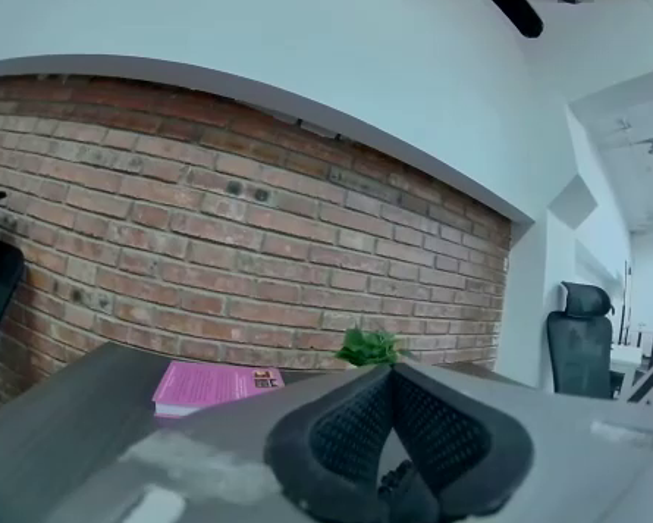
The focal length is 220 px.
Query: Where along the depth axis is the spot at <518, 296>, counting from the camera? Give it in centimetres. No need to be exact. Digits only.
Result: 71
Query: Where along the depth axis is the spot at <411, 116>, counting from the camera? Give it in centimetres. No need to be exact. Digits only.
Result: 50
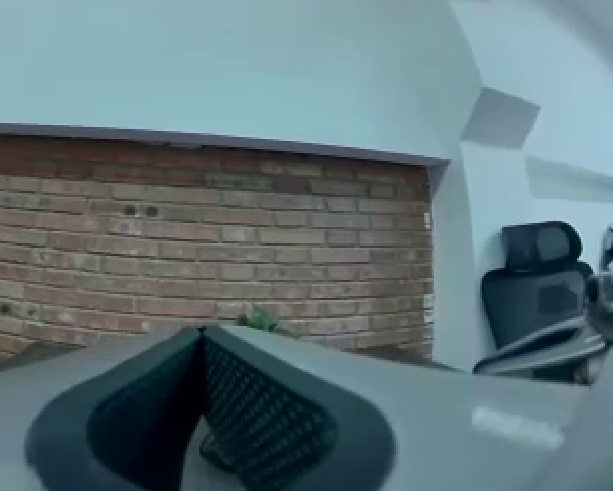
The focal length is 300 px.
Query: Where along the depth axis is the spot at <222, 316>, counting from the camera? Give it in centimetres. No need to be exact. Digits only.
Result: 90
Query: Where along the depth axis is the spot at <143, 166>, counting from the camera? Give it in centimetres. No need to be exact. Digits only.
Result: 80
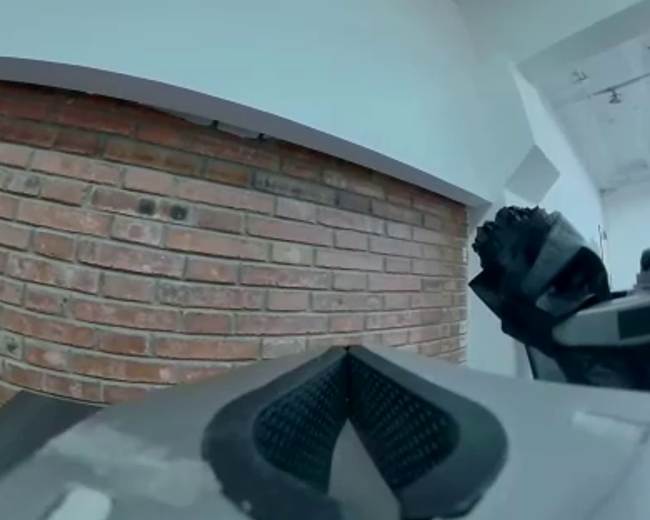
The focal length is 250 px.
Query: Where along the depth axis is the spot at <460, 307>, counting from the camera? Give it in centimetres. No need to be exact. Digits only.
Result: 93
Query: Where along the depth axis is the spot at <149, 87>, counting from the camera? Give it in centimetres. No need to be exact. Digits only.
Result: 36
